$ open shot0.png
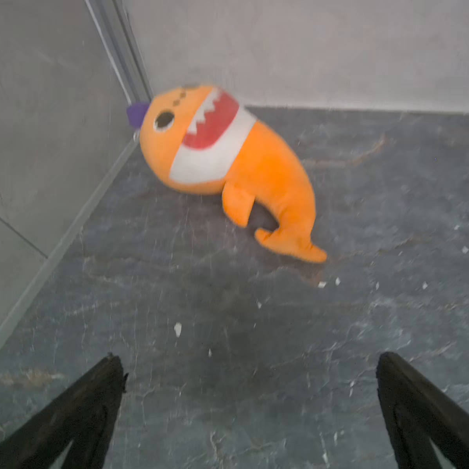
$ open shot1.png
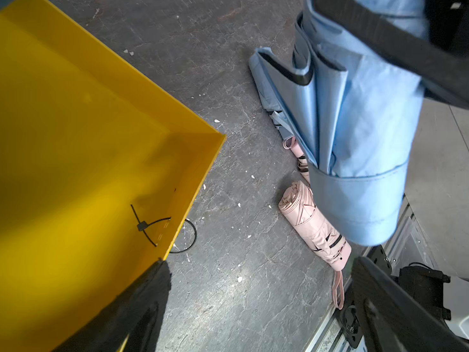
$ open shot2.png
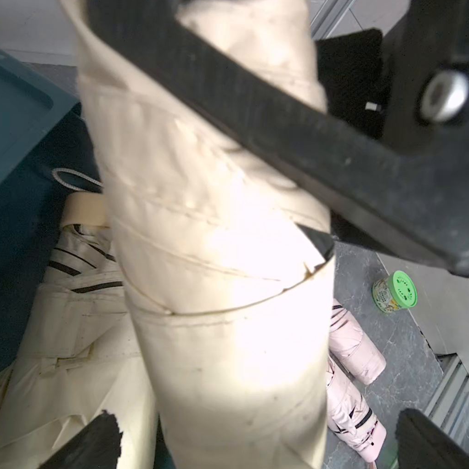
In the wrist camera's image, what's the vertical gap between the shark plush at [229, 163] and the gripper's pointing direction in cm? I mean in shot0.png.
up by 2.3 centimeters
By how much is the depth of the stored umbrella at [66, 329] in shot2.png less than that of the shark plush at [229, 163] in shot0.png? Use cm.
10.2 centimeters
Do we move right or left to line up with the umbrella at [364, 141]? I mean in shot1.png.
right
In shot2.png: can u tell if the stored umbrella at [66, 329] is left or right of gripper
left
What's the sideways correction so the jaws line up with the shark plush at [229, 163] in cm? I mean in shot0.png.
left by 1.9 centimeters
